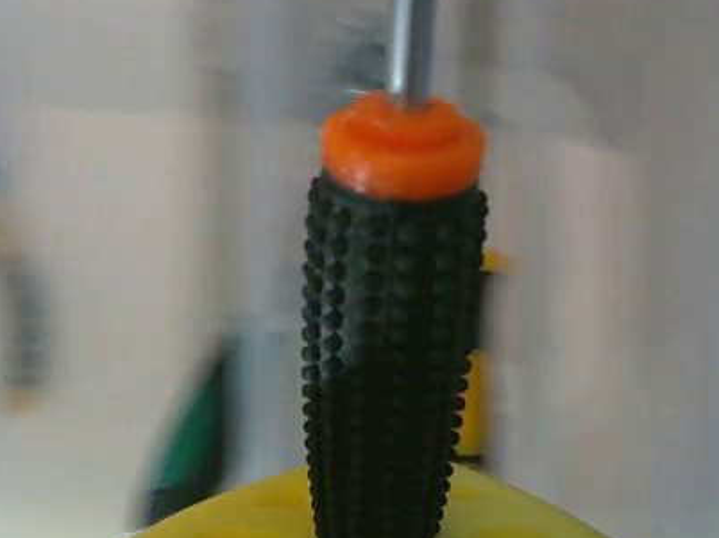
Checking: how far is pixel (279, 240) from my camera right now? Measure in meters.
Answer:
0.269 meters
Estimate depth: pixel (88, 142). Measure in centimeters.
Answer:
27.1 centimeters
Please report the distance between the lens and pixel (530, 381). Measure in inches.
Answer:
10.5 inches
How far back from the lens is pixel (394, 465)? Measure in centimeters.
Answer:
6.5 centimeters
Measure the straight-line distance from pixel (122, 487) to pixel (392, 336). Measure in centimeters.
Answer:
24.0 centimeters
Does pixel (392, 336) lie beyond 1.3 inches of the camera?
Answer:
yep
